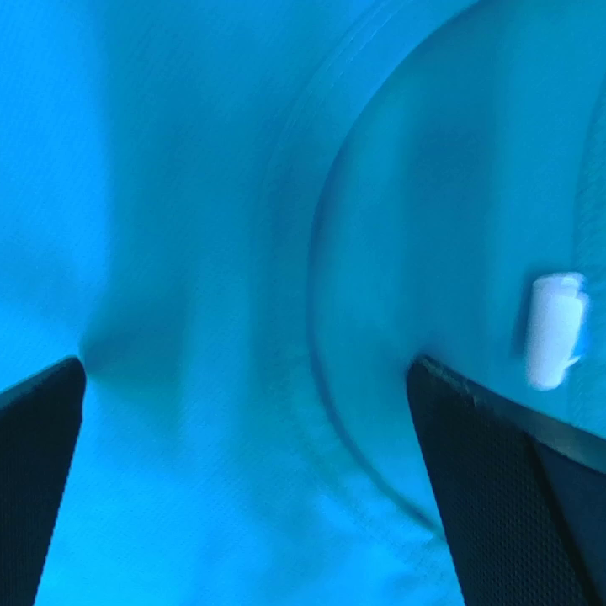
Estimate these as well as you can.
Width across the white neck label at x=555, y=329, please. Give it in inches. 0.5 inches.
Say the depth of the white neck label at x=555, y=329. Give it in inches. 5.6 inches.
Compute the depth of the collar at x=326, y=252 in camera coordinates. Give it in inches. 5.6 inches.
